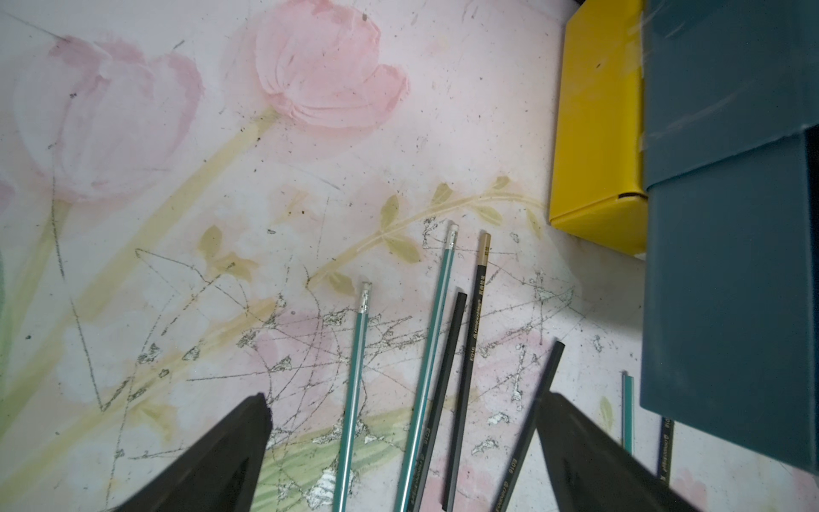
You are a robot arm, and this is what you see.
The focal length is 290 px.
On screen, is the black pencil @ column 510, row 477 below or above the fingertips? below
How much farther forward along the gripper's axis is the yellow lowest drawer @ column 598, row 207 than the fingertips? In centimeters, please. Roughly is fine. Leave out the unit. 13
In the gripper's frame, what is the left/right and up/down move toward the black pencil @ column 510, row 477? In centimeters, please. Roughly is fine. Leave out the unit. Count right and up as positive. (+7, -14)
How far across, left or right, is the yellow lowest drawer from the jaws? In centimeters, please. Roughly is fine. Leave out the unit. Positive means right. +14
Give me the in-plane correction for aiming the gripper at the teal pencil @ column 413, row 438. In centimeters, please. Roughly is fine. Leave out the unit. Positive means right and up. (+1, -10)
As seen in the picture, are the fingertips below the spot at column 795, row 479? no
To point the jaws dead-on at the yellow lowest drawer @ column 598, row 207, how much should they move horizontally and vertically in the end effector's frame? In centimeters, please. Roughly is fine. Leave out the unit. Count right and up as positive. (+14, +2)
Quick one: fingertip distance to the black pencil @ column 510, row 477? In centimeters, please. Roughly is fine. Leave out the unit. 16
